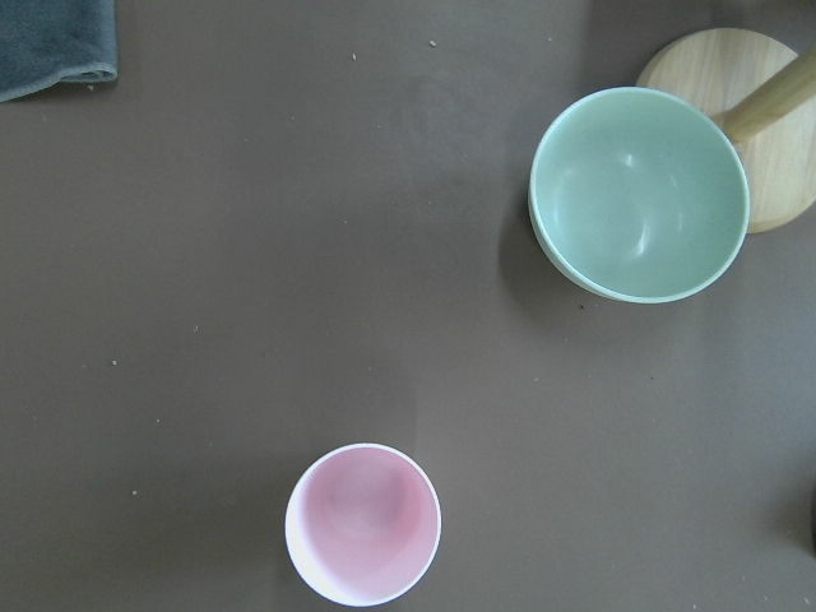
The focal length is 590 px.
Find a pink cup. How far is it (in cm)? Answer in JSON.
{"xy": [365, 524], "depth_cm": 36.6}
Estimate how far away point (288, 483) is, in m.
0.37
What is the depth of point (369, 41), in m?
0.42
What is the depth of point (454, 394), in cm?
38.4
